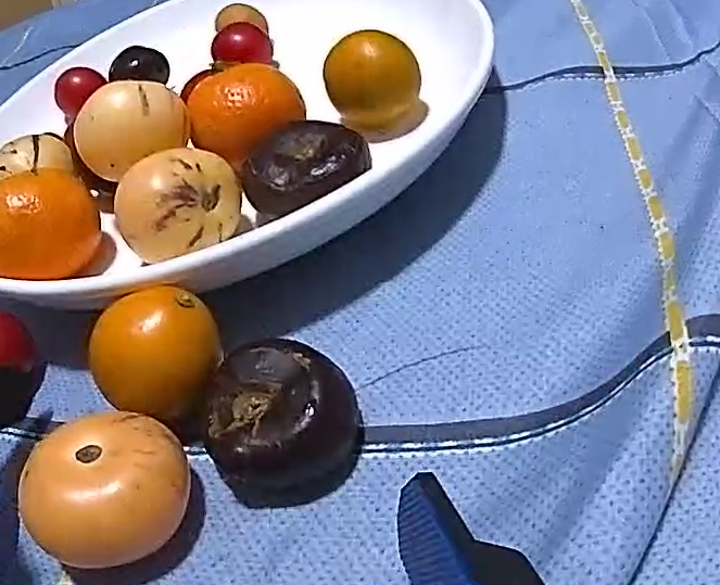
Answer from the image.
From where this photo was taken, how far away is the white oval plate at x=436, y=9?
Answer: 28.6 cm
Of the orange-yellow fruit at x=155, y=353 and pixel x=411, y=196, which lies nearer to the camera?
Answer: the orange-yellow fruit at x=155, y=353
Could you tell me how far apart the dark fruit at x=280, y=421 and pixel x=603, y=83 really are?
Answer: 19.8 cm
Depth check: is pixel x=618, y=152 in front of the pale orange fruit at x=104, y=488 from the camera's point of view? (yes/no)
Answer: no
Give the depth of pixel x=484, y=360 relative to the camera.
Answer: 18.0 cm
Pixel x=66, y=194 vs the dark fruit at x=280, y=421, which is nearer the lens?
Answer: the dark fruit at x=280, y=421
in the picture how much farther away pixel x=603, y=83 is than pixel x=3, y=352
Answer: 6.1 cm
